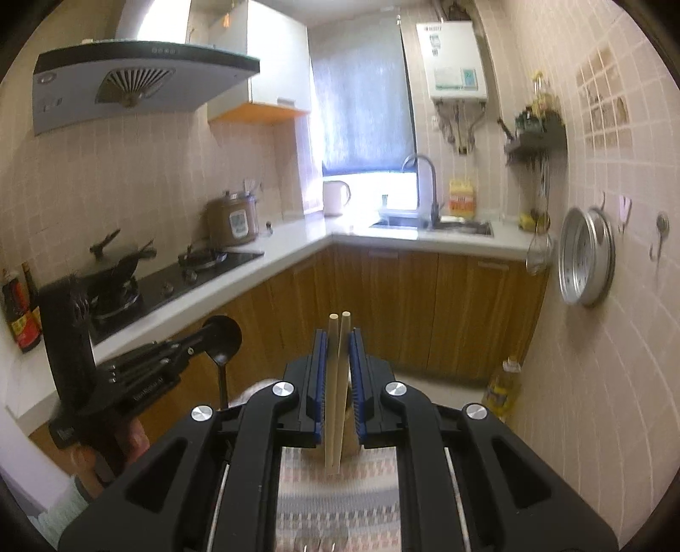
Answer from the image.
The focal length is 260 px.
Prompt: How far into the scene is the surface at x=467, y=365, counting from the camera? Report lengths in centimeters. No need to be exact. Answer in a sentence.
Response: The surface at x=467, y=365 sits 118 centimeters from the camera.

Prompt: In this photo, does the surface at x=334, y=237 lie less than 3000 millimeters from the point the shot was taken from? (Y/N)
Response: Y.

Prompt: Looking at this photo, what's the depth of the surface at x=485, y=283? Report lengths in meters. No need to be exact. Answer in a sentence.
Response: From the viewpoint of this photo, the surface at x=485, y=283 is 0.99 meters away.

